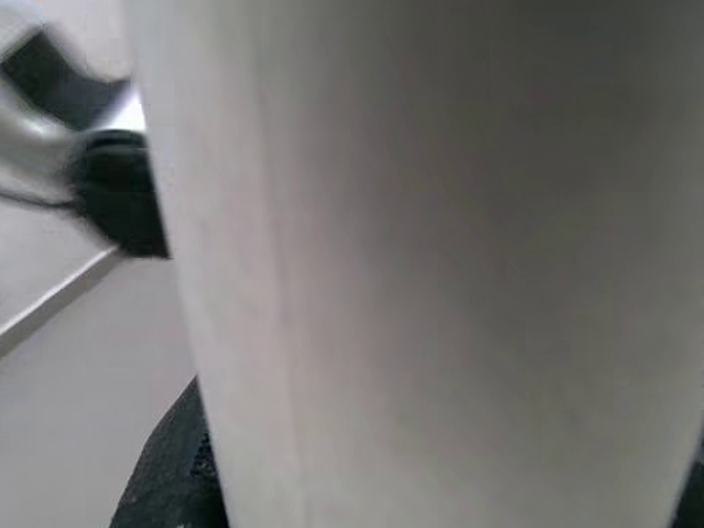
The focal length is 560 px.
**Depth to the spot at (361,69), please. Measure in millimetres. Leave out the unit.**
44

**What is the depth value of the spot at (317,328) in millimetres? Leave out the unit.**
53

**Camera distance of the spot at (393,169) in millimetres? Leave out the unit.**
46

